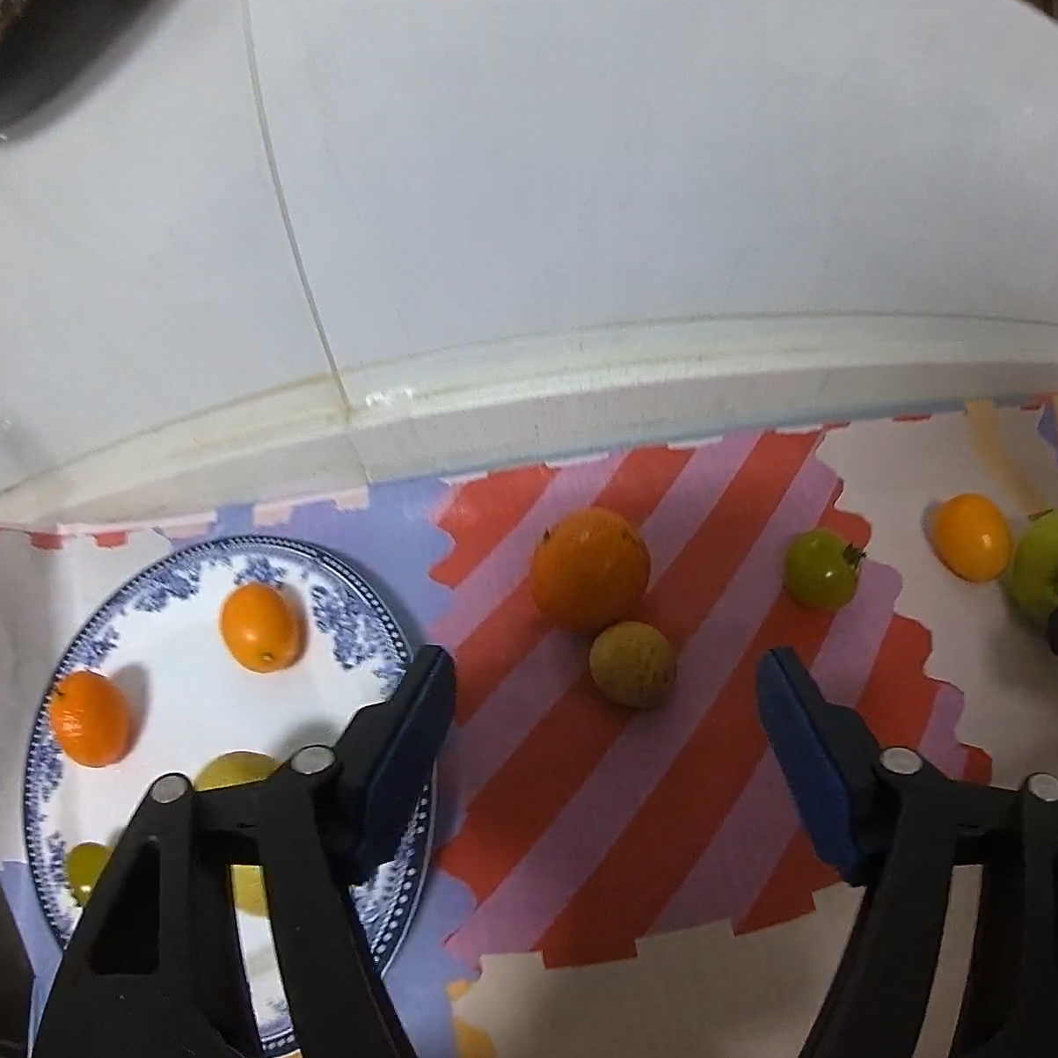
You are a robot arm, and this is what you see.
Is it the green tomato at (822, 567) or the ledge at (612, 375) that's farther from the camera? ledge
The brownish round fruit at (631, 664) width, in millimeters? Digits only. 26
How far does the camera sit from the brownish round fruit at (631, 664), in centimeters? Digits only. 15.2
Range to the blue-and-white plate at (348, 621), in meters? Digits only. 0.173
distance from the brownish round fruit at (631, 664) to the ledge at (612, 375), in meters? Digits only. 0.116
